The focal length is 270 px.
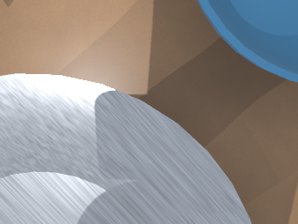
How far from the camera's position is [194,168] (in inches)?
5.44

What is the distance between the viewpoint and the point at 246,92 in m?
0.157

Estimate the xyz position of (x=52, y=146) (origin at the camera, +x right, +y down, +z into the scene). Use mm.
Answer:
(-51, 19, 136)

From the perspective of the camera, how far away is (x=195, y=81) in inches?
6.07

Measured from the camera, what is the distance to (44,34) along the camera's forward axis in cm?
14.5

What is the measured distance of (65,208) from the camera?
0.141 meters

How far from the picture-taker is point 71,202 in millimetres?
141

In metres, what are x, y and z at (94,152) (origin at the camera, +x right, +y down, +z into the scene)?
(-0.029, 0.021, 0.137)

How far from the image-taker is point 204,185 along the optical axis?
0.456ft

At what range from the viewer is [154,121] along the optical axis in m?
0.135

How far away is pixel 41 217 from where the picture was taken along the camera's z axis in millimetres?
139
